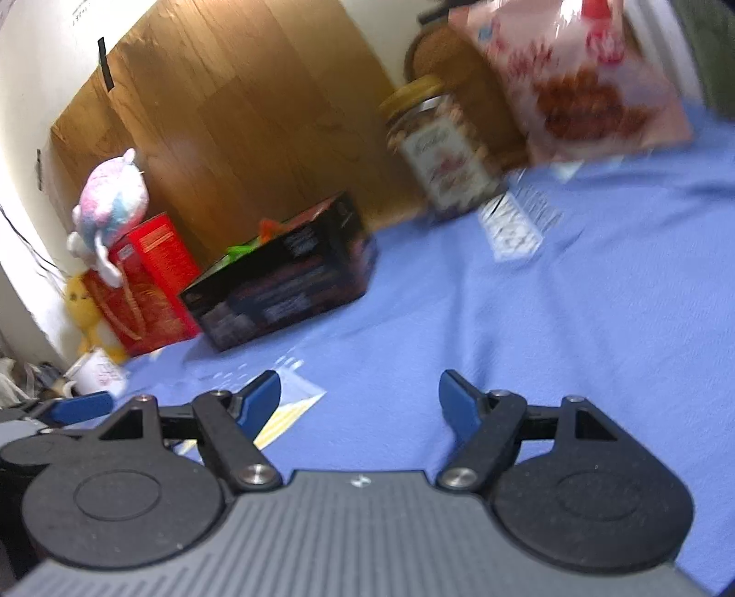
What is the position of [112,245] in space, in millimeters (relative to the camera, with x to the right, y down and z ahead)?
(-383, -77, 433)

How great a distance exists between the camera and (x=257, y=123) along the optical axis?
0.432 meters

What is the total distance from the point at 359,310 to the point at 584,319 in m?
0.182

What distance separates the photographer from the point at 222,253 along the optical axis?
1.835 feet

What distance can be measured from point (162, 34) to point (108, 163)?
23.0cm

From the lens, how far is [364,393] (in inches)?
7.66

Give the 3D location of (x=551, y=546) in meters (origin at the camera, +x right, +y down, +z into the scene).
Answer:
(0.029, 0.037, 0.034)

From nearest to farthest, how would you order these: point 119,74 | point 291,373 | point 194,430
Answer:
1. point 194,430
2. point 291,373
3. point 119,74

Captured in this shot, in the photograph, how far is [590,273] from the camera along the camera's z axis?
0.167 meters

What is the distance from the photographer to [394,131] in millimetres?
345

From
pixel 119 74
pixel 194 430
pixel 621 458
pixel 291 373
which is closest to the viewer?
pixel 621 458

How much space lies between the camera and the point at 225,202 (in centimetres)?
50.8

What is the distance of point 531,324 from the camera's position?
0.535 feet

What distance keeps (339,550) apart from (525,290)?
182 mm

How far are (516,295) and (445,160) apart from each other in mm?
207

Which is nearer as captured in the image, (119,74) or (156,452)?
(156,452)

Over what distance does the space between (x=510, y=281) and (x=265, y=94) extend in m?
0.408

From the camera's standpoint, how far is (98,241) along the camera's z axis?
40.1 cm

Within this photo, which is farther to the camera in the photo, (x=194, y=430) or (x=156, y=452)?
(x=194, y=430)

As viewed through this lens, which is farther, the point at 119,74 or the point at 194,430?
the point at 119,74

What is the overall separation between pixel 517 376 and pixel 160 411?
0.144m

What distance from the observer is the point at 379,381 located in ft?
0.643

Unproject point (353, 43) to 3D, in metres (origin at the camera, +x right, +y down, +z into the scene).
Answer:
(-0.006, -0.326, 0.358)
